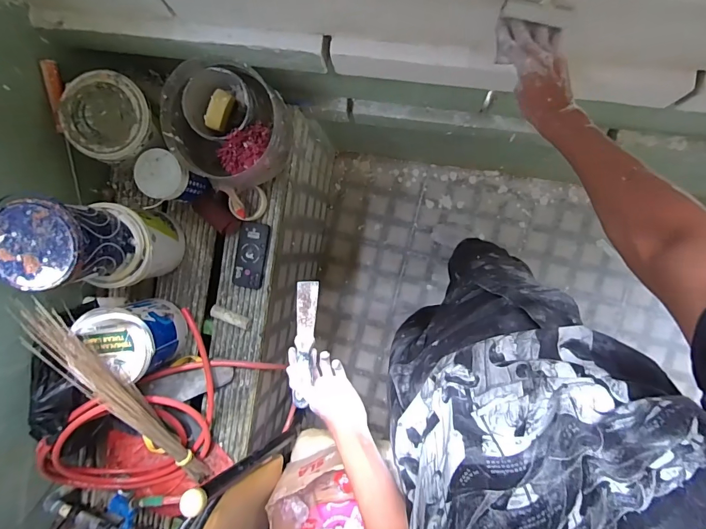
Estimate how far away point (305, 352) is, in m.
0.616
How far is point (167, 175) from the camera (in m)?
0.877
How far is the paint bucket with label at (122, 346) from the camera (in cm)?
92.3
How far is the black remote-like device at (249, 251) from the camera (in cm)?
99.8
